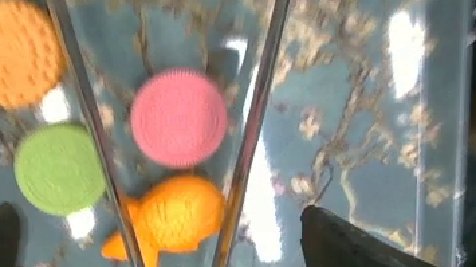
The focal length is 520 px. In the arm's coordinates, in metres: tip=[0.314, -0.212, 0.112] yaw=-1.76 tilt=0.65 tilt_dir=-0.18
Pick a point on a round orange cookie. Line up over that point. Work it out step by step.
Round orange cookie: at (11, 62)
Going straight down, the gripper lands at: (166, 149)
Offset right in the picture ≈ -0.069 m
Offset up in the picture ≈ 0.039 m
Picture right, in the arm's axes = (cos(yaw), sin(yaw)) = (cos(-1.76), sin(-1.76)) = (-0.188, -0.982)
Picture up, in the arm's axes = (-sin(yaw), cos(yaw)) = (0.982, -0.188)
Move = offset right * picture right + offset up * picture up = -0.069 * (-0.188, -0.982) + 0.039 * (0.982, -0.188) = (0.051, 0.060) m
New position = tip + move = (0.314, -0.212) + (0.051, 0.060) = (0.365, -0.152) m
Distance to move = sqrt(0.051^2 + 0.060^2) = 0.079 m
Lined up to begin with (within 0.02 m)? 0.079 >= 0.02, so no
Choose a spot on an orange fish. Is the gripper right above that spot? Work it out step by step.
Orange fish: at (181, 212)
Going straight down, the gripper lands at: (166, 149)
Offset right in the picture ≈ 0.007 m
Offset up in the picture ≈ -0.027 m
Picture right, in the arm's axes = (cos(yaw), sin(yaw)) = (cos(-1.76), sin(-1.76)) = (-0.188, -0.982)
Picture up, in the arm's axes = (-sin(yaw), cos(yaw)) = (0.982, -0.188)
Move = offset right * picture right + offset up * picture up = 0.007 * (-0.188, -0.982) + (-0.027) * (0.982, -0.188) = (-0.028, -0.002) m
New position = tip + move = (0.314, -0.212) + (-0.028, -0.002) = (0.286, -0.214) m
Distance to move = sqrt((-0.028)^2 + (-0.002)^2) = 0.028 m
Lined up (within 0.02 m)? 0.028 >= 0.02, so no
